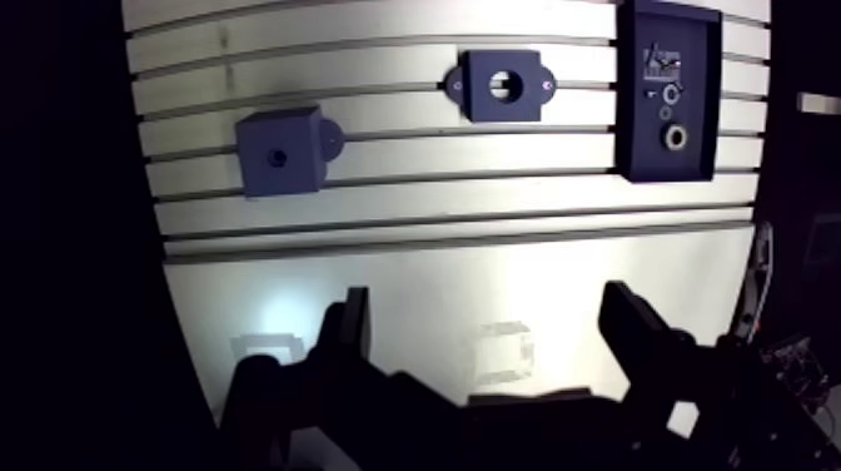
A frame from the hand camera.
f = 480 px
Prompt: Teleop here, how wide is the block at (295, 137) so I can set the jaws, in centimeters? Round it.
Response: 8 cm

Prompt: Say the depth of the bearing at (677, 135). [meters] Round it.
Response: 0.50 m

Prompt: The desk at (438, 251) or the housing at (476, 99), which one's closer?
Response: the housing

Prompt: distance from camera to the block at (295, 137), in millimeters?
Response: 430 mm

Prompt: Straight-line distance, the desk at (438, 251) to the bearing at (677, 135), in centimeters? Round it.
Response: 32 cm

